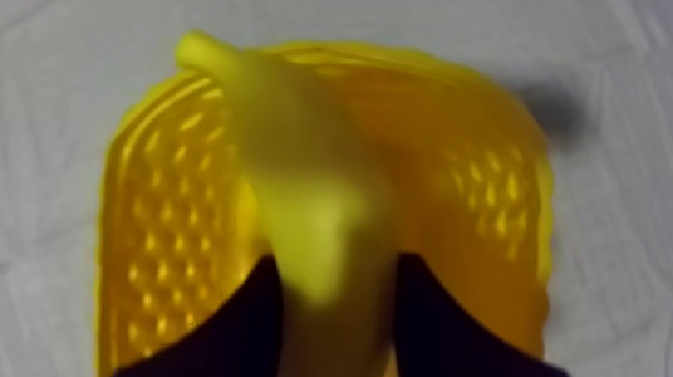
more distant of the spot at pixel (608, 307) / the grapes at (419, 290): no grapes visible
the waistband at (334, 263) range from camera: can't see any waistband
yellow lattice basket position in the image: (136, 233)
